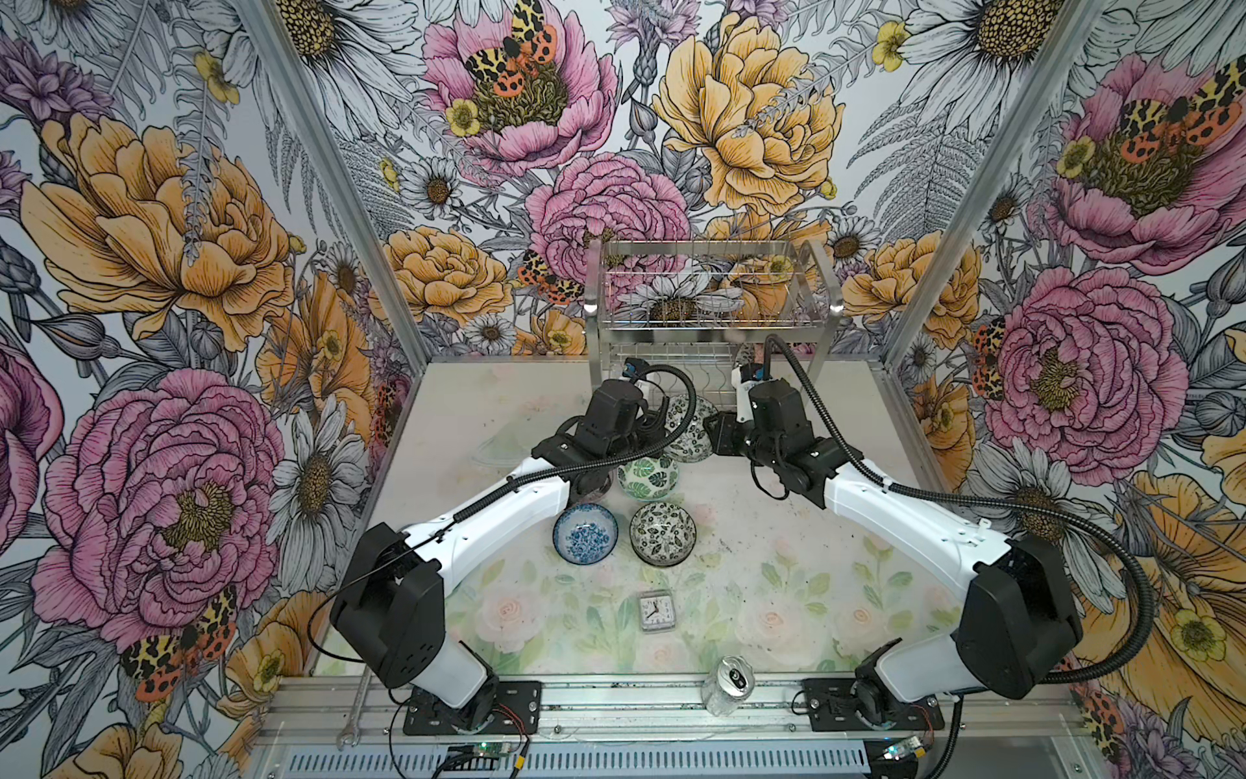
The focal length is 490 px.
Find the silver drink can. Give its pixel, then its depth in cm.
(734, 677), 65.7 cm
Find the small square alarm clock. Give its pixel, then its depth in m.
(655, 607), 0.831 m
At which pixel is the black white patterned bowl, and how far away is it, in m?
(662, 533), 0.904 m
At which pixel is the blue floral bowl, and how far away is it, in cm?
(582, 533), 92.3 cm
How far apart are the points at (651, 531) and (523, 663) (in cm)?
29.9
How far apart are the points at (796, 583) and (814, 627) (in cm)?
7.7
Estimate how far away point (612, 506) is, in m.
0.975
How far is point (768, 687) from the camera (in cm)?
79.0
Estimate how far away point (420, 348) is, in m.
1.206
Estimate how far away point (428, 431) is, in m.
1.089
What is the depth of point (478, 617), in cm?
84.3
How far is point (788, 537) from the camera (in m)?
0.942
